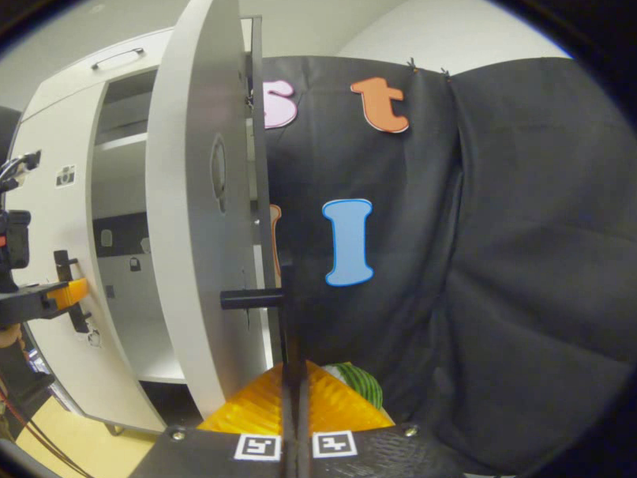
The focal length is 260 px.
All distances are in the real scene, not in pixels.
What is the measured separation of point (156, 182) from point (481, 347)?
64.2 cm

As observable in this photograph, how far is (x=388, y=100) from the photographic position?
479 mm

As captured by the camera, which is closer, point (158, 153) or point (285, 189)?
point (158, 153)

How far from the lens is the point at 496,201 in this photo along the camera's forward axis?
1.484 feet

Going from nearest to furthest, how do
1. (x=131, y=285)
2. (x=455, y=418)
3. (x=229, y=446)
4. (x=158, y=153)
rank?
(x=229, y=446)
(x=158, y=153)
(x=131, y=285)
(x=455, y=418)

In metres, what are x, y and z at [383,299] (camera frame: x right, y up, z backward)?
(0.147, -0.151, -0.537)

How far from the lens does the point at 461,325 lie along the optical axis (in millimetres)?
500

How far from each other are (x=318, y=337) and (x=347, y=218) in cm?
29.9

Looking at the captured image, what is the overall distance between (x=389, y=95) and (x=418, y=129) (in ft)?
0.37

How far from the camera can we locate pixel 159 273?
0.08 m

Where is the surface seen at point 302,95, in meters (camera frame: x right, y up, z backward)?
(-0.023, 0.345, -0.453)

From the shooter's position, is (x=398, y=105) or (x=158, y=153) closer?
(x=158, y=153)

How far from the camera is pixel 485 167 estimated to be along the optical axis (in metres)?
0.47

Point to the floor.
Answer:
(75, 451)

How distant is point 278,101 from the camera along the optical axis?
17.26 inches

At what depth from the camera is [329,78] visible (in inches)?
18.07

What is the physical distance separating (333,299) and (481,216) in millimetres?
396

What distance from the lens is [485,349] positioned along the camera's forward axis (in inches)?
16.90
